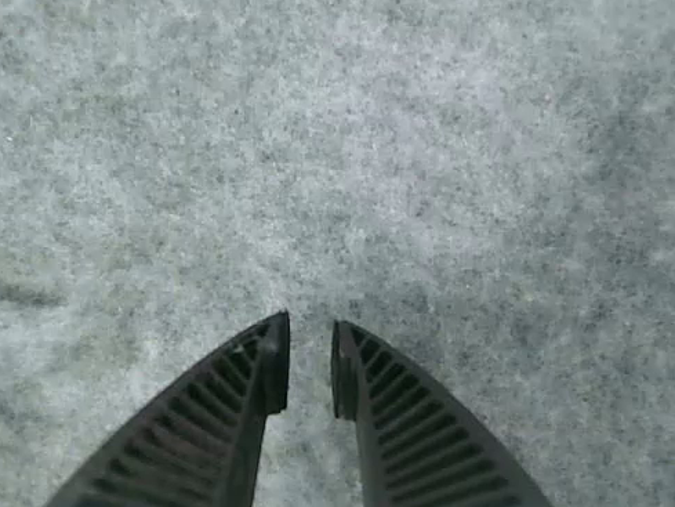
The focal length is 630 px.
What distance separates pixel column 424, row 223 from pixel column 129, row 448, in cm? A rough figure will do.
Around 8cm.
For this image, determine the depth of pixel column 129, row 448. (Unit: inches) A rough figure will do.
Somewhere near 4in.
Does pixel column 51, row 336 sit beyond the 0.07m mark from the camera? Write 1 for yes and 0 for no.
1
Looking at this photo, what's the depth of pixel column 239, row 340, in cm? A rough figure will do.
Roughly 12cm.
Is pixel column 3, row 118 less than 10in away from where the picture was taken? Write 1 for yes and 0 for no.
1
